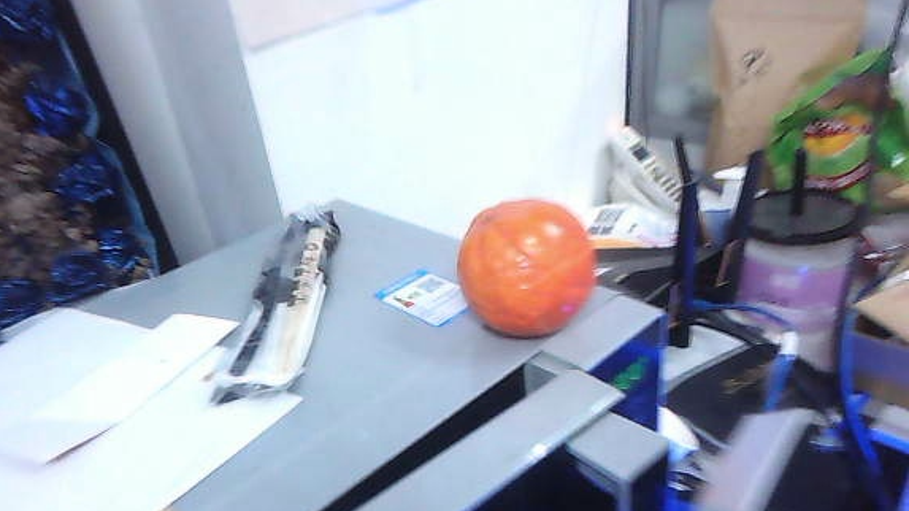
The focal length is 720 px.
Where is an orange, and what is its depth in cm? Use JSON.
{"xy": [527, 265], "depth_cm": 36.7}
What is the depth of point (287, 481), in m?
0.333
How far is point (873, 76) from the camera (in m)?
0.804
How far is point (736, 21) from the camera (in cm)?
97.2
